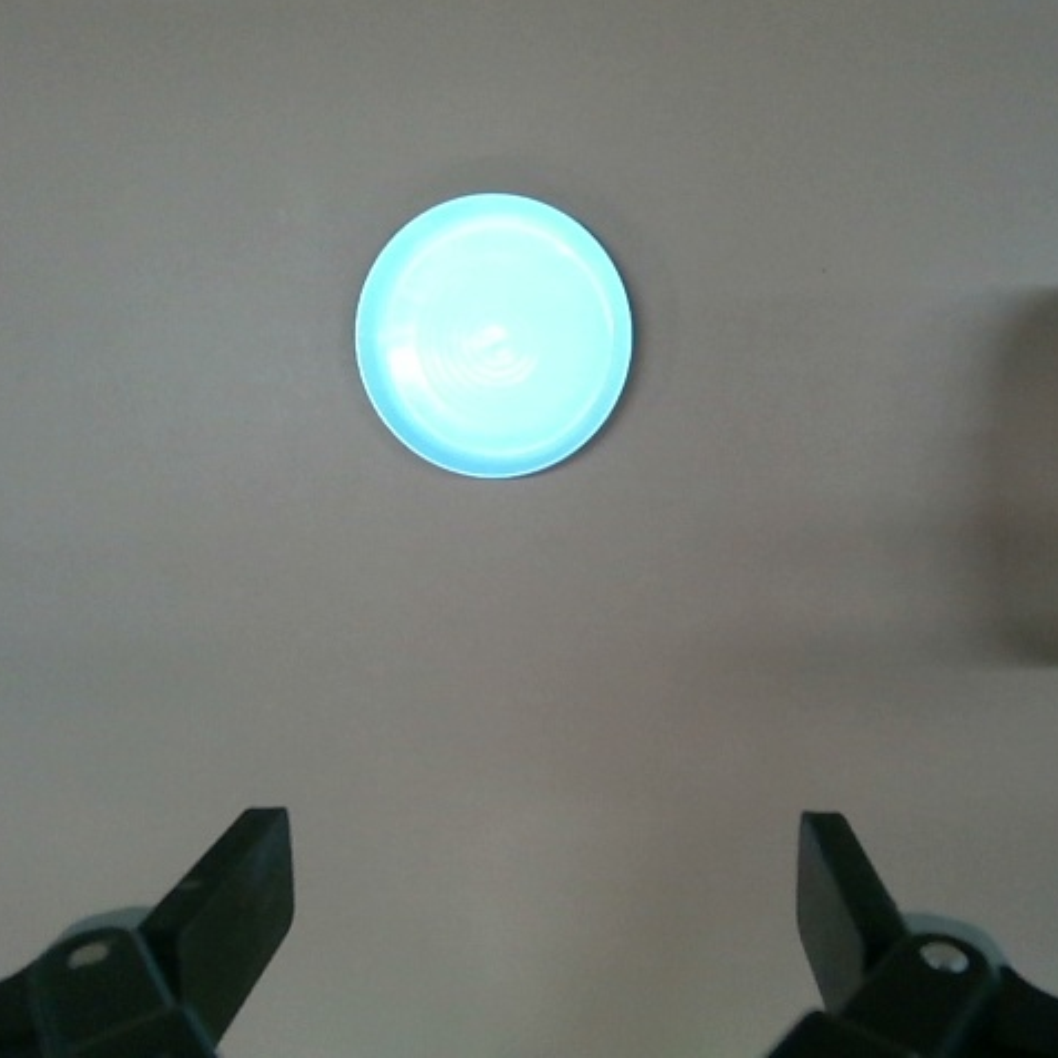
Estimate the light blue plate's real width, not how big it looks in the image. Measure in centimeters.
~18.3 centimeters
